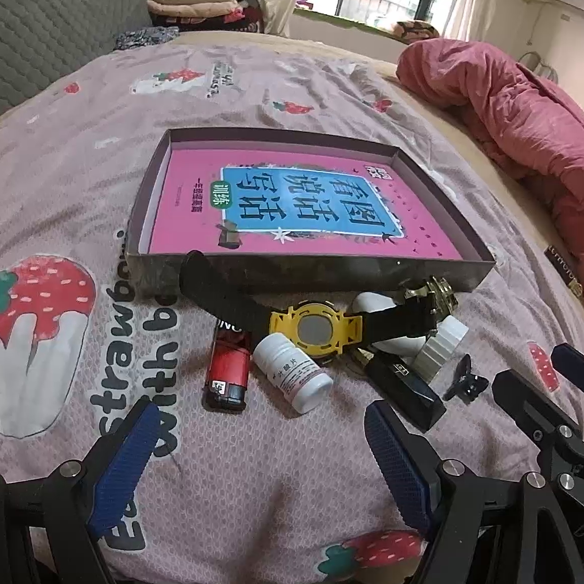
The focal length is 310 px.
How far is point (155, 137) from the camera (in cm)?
33.7
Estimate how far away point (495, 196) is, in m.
0.427
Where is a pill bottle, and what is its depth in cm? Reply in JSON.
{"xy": [291, 370], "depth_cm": 17.3}
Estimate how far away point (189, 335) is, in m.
0.198
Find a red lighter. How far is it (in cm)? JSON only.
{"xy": [226, 379], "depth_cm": 17.9}
